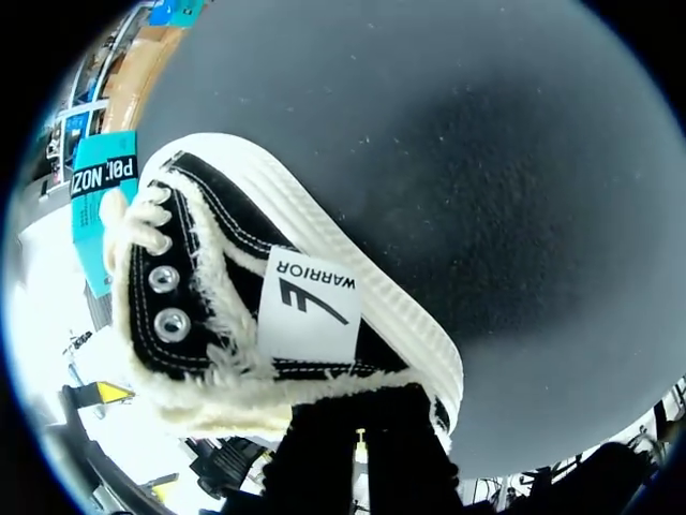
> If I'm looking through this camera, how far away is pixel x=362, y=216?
about 10.2 cm
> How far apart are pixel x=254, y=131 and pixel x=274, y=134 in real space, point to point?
about 1.9 cm
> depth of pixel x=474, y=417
about 11.5 cm
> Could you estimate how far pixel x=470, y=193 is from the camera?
about 8.1 cm
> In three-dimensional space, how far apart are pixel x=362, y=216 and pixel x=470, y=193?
about 4.9 cm
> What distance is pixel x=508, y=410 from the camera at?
about 10.3 cm
